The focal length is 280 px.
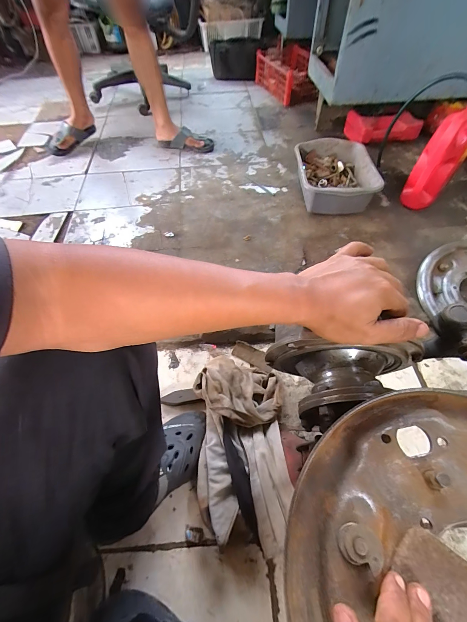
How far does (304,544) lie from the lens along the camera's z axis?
0.236 m

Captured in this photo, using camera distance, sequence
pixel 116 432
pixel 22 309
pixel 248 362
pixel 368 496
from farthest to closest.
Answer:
pixel 248 362
pixel 116 432
pixel 368 496
pixel 22 309

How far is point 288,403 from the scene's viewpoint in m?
0.644

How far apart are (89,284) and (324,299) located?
0.201 meters

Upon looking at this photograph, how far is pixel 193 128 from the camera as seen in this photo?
1.258 m

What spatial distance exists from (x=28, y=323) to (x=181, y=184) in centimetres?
101.7

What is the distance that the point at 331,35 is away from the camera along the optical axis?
3.197 ft

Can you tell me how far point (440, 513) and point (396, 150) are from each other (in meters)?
1.279

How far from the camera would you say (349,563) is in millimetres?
215

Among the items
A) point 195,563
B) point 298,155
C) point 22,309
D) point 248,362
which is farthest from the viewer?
point 298,155

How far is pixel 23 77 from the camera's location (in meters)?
1.425

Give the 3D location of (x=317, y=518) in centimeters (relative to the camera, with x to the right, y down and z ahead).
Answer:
(7.3, 18.3, 24.4)

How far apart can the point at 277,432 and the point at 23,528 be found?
401 millimetres

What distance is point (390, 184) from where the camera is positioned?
1.046 meters

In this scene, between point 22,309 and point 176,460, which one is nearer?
point 22,309

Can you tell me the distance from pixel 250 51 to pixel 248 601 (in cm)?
177.2

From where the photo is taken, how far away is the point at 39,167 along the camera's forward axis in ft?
3.623

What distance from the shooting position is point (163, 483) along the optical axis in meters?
0.489

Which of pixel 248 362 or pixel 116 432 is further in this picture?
pixel 248 362

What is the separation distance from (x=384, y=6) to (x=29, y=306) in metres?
1.124

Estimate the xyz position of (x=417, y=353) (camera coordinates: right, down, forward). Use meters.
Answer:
(0.226, 0.052, 0.341)

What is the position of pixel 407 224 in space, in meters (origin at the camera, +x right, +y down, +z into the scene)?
(0.583, -0.289, 0.928)

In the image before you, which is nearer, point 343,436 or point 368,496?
point 368,496
